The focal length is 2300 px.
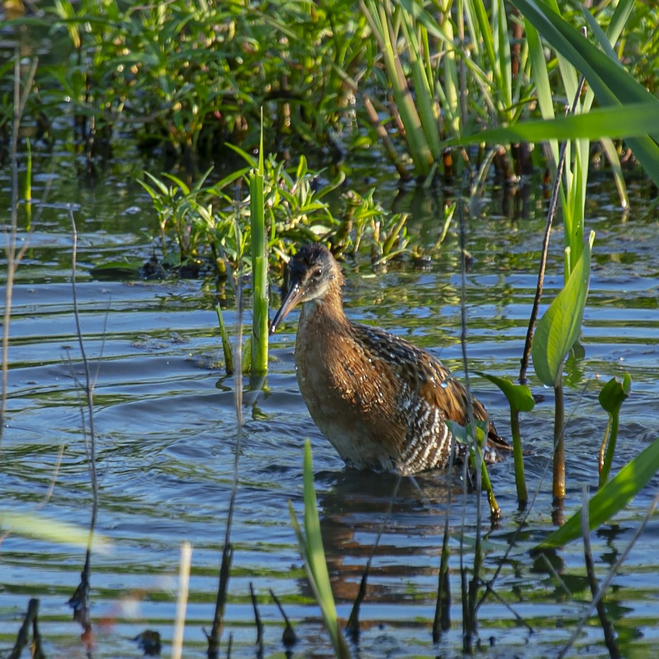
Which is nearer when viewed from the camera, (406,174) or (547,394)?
(547,394)

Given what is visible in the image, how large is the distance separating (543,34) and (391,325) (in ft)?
20.2

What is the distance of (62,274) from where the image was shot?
13.2m

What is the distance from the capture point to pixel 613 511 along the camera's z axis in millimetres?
5801

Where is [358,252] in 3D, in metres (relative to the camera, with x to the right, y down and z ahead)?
(0.18, -0.48, 14.21)

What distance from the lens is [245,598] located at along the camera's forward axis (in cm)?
639

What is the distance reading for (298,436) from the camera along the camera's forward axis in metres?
9.87

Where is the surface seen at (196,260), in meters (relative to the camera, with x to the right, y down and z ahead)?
(-0.77, -0.40, 13.27)

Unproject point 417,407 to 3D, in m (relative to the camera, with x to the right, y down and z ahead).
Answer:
(0.35, 0.31, 9.32)

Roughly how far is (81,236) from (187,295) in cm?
209

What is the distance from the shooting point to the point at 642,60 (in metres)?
15.5

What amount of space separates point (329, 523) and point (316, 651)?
2.36 meters

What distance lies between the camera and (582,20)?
48.3ft

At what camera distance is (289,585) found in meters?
6.63

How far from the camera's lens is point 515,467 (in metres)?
7.52

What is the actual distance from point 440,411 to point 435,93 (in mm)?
6551

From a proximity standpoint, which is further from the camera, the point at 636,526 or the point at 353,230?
the point at 353,230

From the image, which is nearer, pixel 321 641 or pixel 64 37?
pixel 321 641

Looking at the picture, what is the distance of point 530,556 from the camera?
23.0ft

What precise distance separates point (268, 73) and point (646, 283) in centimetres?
442

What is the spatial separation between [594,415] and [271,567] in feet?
11.8

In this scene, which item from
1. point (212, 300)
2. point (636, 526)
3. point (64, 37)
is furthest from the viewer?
point (64, 37)

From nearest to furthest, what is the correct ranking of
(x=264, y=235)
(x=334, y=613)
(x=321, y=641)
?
(x=334, y=613) → (x=321, y=641) → (x=264, y=235)
